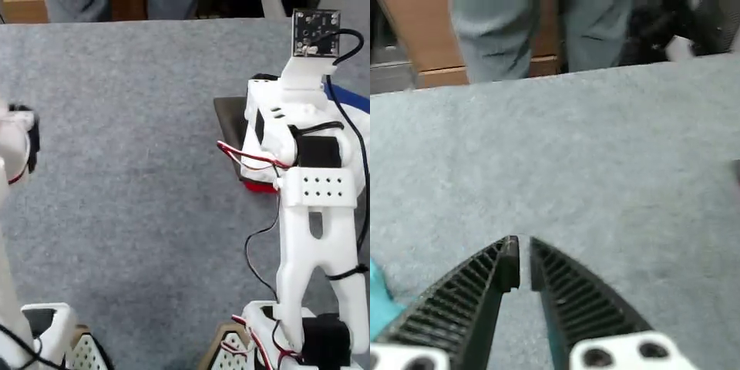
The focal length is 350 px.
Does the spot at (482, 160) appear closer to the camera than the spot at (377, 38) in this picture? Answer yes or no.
Yes.
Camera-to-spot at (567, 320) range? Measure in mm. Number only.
90
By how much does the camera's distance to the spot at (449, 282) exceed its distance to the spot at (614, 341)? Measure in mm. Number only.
22
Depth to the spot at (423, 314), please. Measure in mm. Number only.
86
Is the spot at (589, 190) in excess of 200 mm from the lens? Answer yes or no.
Yes.
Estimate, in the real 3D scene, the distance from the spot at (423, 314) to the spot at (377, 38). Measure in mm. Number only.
2154
